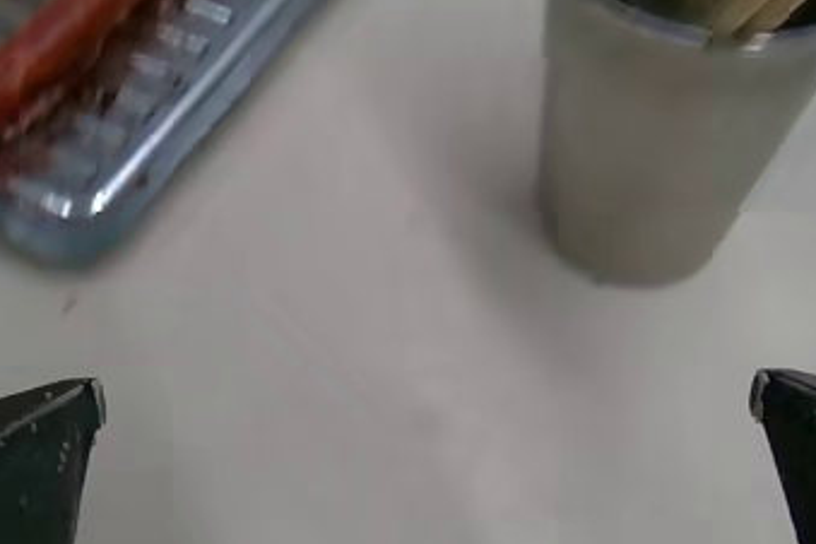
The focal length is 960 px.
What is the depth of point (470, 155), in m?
0.277
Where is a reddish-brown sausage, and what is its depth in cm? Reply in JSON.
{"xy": [71, 27], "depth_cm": 30.4}
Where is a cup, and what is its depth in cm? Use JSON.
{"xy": [663, 121], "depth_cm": 20.0}
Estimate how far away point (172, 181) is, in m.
0.282
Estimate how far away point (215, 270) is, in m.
0.266
